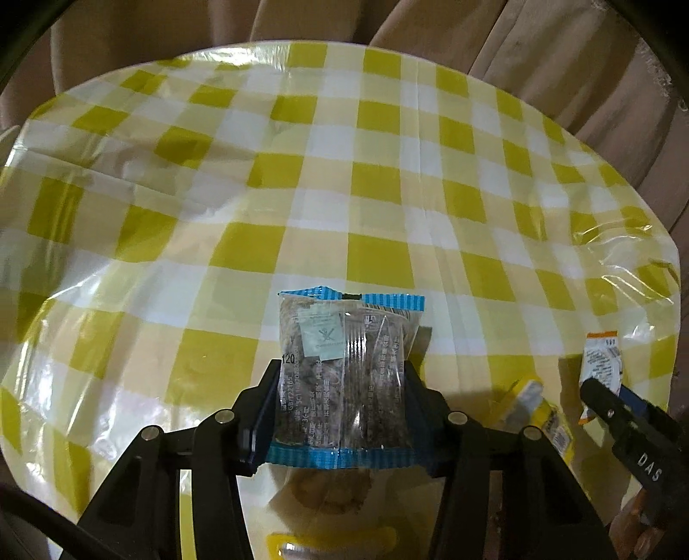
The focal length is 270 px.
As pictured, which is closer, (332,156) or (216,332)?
(216,332)

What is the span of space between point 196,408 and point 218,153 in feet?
0.816

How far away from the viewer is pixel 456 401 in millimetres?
157

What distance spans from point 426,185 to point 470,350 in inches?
7.71

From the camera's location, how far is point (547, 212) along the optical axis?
28.2cm

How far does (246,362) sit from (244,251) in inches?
3.76

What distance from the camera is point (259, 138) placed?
0.872 ft

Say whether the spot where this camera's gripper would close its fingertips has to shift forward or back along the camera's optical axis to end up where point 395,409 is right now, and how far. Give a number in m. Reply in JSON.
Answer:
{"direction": "back", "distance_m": 0.037}

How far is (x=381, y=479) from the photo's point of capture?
0.124 meters

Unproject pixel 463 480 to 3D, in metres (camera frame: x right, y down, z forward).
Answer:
(0.030, 0.045, 0.048)

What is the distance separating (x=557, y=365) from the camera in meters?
0.179

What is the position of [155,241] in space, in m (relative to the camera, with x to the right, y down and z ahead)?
(-0.172, -0.050, 0.199)

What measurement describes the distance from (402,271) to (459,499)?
0.187 m

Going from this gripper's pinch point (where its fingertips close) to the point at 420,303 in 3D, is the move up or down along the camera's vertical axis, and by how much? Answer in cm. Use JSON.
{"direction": "up", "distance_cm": 3.0}

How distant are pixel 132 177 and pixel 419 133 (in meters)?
0.337

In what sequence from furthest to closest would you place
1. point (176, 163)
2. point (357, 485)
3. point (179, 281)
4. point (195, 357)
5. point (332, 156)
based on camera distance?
point (332, 156) > point (176, 163) > point (179, 281) > point (195, 357) > point (357, 485)

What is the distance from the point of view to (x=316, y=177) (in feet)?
0.868

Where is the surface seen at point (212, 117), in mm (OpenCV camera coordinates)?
(-150, -210, 234)

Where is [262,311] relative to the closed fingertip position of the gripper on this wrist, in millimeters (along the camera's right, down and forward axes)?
(-54, -24, 49)

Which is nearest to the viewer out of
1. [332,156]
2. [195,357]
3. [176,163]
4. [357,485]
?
[357,485]

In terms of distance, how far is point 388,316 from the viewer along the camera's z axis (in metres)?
0.117

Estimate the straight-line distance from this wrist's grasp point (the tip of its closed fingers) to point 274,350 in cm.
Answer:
5.4

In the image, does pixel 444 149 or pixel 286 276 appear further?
pixel 444 149

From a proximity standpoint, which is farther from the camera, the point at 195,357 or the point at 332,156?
the point at 332,156

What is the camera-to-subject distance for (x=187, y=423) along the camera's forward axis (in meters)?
0.128

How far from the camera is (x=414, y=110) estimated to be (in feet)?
0.940

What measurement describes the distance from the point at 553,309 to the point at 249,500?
0.317 meters
